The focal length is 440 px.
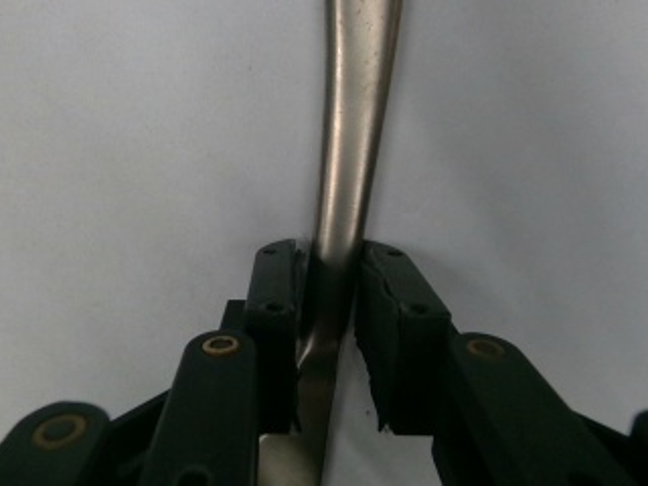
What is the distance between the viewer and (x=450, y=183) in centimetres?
10.3

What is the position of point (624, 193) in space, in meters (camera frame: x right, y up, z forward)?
(0.068, 0.011, 0.107)

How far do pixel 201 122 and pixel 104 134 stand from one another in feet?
0.07

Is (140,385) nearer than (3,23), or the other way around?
(3,23)

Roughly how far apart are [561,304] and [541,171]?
0.109 feet

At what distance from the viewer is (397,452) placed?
11.7 centimetres

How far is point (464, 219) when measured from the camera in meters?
0.10

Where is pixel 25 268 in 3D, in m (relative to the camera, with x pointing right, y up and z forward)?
(-0.072, -0.006, 0.099)

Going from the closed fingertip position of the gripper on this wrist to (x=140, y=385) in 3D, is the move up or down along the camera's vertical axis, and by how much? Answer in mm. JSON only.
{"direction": "down", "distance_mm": 30}

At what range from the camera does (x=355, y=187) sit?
8.4 cm

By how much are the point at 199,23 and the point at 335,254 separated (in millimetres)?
57

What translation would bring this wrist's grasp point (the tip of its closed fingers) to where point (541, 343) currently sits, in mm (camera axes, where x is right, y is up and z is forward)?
(55, -18, 1)

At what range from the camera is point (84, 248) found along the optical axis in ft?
0.33

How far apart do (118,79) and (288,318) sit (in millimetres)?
66

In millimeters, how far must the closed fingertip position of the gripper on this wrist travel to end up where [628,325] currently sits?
77

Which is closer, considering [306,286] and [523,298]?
[306,286]

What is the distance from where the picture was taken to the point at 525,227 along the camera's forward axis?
10.6cm

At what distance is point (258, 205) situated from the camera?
0.10m

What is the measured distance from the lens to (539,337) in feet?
0.37

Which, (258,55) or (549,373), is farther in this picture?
(549,373)

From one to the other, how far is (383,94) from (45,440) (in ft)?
0.25

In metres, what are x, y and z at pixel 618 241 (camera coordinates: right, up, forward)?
(0.068, 0.000, 0.109)

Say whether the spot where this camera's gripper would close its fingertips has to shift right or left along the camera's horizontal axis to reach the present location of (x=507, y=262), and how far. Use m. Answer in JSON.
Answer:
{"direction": "right", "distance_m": 0.045}

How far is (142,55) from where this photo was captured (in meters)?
0.09

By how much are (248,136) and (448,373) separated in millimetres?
63
